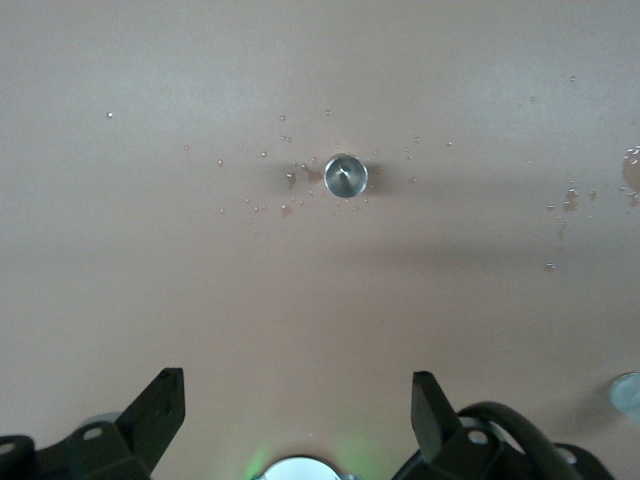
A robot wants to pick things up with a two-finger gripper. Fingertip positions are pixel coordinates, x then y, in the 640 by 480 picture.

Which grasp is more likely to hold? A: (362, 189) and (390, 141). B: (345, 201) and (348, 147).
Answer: B

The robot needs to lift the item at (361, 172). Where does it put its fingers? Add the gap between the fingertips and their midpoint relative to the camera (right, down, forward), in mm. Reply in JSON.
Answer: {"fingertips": [[319, 188], [370, 160]], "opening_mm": 69, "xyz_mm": [26, -82, 462]}

